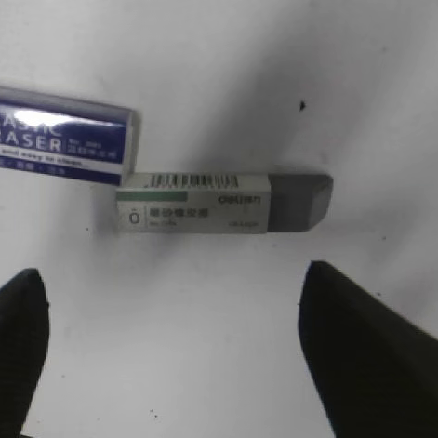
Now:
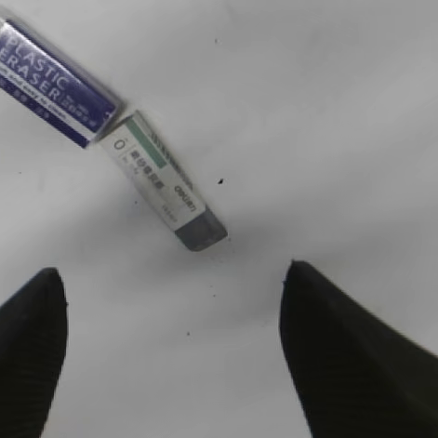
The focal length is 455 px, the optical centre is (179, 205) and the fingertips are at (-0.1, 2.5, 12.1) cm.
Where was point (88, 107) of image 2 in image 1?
[98, 139]
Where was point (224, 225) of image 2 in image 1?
[321, 172]
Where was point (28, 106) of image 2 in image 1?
[38, 171]
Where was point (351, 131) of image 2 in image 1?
out of view
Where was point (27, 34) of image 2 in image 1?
out of view
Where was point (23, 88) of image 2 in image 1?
[23, 156]
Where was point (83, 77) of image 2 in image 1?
[72, 109]
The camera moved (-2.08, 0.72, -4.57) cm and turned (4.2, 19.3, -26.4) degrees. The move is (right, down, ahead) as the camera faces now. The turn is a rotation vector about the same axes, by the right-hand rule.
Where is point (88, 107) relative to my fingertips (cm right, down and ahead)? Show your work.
Same point in image 1: (98, 139)
Lens distortion: small
Corrected for the turn = (98, 139) rotated by (-4.2, -19.3, 26.4) degrees = (-33, 97)
Parallax in x = -33 - 88 = -121 px
Pixels from centre = -33 - 179 = -212 px
Depth = (focal length · move right - pixels from centre · move ahead) / parallax = (455 · (-2.08) - (-212) · (-4.57)) / (-121) = (-946.4 - 968.84) / (-121) = -1915.24 / (-121) = 15.8 cm
Right of the camera = (x - centre x) · depth / focal length = (88 - 179) · 15.8 / 455 = -3.2 cm
Down from the camera = (y - centre y) · depth / focal length = (107 - 205) · 15.8 / 455 = -3.4 cm
From the fingertips = (right, down, depth) - fingertips = (-3.2, -3.4, 15.8) - (-0.1, 2.5, 12.1) = (-3.1, -5.9, 3.7) cm
If I closed now, would that point be between the fingertips? no
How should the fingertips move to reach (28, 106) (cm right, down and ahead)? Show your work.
Same point in image 1: (38, 171)
Lens distortion: small
Corrected for the turn = (38, 171) rotated by (-4.2, -19.3, 26.4) degrees = (-120, 93)
Parallax in x = -120 - 28 = -148 px
Pixels from centre = -120 - 179 = -299 px
Depth = (focal length · move right - pixels from centre · move ahead) / parallax = (455 · (-2.08) - (-299) · (-4.57)) / (-148) = (-946.4 - 1366.43) / (-148) = -2312.83 / (-148) = 15.6 cm
Right of the camera = (x - centre x) · depth / focal length = (28 - 179) · 15.6 / 455 = -5.2 cm
Down from the camera = (y - centre y) · depth / focal length = (106 - 205) · 15.6 / 455 = -3.4 cm
From the fingertips = (right, down, depth) - fingertips = (-5.2, -3.4, 15.6) - (-0.1, 2.5, 12.1) = (-5.1, -5.9, 3.5) cm
If I closed now, would that point be between the fingertips? no
